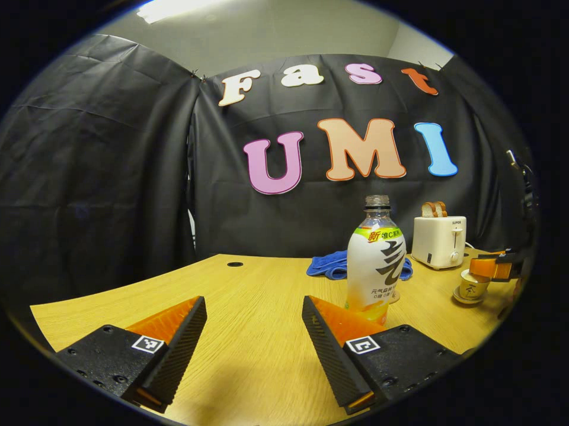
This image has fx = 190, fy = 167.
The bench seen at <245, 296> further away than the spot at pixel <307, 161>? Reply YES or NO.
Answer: NO
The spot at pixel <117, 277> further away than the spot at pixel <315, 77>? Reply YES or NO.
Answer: NO
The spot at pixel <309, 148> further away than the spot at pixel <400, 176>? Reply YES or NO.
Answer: YES
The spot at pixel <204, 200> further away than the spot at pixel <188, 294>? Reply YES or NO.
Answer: YES
